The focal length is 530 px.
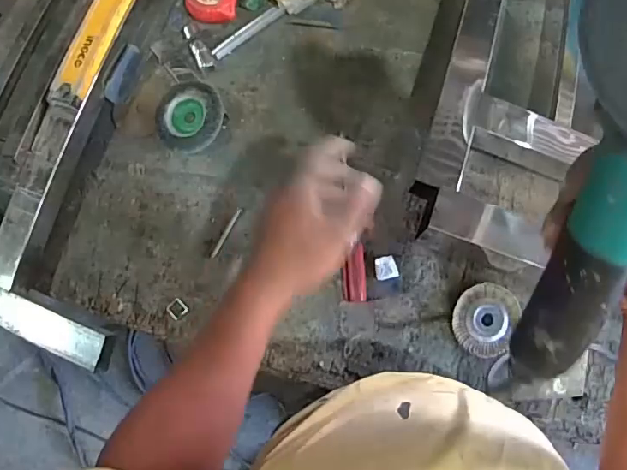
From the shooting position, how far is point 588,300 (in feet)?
0.921

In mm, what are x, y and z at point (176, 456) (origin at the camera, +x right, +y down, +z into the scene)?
(-103, 173, 372)

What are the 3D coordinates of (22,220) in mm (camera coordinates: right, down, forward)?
(-361, -12, 587)

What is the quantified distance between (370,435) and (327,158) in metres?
0.228

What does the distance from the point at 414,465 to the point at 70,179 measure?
54.6 centimetres

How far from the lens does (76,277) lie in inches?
24.54

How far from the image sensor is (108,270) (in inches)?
24.62

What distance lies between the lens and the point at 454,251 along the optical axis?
0.647 meters

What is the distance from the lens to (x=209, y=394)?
15.07 inches

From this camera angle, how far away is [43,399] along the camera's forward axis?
118.2cm

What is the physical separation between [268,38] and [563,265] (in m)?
0.544

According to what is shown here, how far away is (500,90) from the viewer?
670 mm

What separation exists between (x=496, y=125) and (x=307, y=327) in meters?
0.324

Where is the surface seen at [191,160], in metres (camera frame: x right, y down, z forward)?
(-0.157, -0.095, 0.661)

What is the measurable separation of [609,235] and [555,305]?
0.193ft

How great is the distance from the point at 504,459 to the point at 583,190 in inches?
7.65

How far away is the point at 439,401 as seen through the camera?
0.419m

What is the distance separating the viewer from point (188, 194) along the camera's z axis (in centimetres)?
65.5
